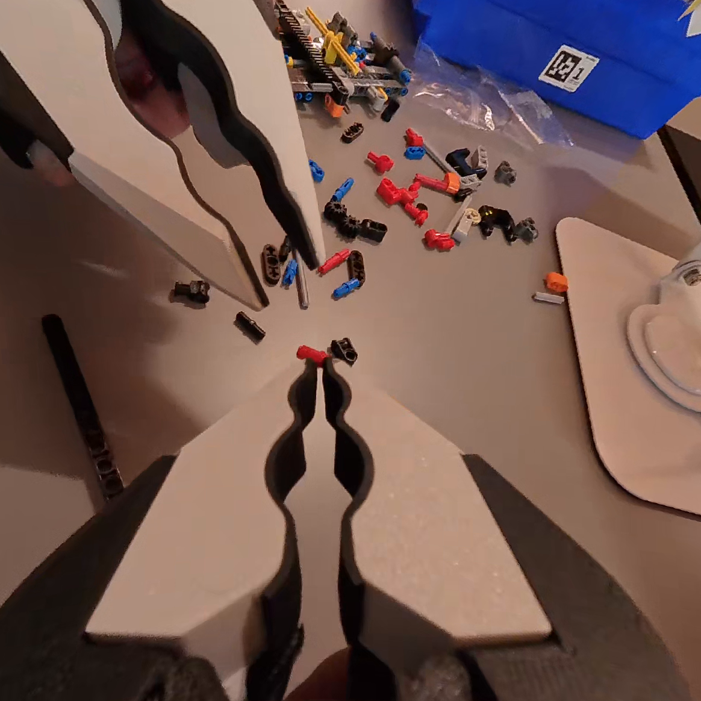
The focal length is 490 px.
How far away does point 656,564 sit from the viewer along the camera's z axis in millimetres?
253

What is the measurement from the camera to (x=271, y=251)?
0.26 meters

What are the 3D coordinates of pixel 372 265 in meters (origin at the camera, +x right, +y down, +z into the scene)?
(0.011, -0.047, 0.291)

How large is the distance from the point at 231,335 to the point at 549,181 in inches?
12.61

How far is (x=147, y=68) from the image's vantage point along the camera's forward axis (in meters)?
0.18

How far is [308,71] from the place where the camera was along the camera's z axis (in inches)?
14.05

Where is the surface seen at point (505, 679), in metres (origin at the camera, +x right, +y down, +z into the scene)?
(0.019, 0.040, 0.056)

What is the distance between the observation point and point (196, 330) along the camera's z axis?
0.728ft

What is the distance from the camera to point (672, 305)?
0.38m

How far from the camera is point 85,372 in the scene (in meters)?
0.19

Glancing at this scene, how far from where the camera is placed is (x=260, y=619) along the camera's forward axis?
0.06 m

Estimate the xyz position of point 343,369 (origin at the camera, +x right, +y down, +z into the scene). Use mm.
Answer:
(-2, 6, 124)

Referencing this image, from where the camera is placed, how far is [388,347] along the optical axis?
26.2cm
